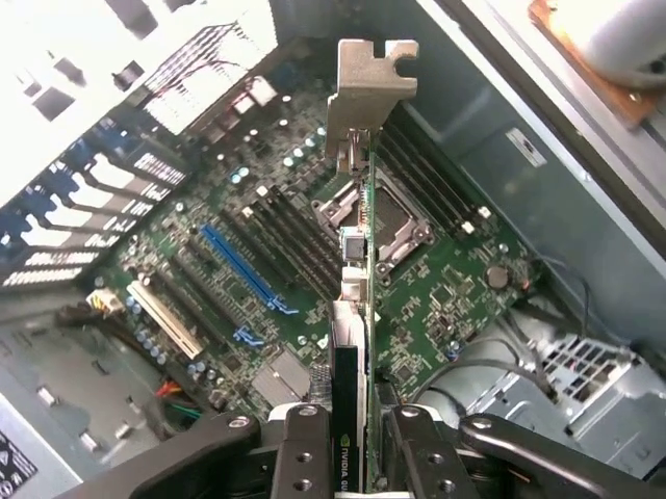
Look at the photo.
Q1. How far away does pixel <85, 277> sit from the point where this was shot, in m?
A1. About 0.371 m.

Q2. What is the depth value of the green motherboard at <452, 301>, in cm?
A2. Maybe 37.9 cm.

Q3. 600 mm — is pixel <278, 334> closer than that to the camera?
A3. yep

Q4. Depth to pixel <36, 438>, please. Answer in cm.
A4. Roughly 22.8 cm from the viewpoint.

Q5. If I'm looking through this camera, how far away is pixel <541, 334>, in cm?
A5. 39.8 cm or so.

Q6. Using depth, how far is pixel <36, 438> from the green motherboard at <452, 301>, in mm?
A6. That's roughly 321 mm.

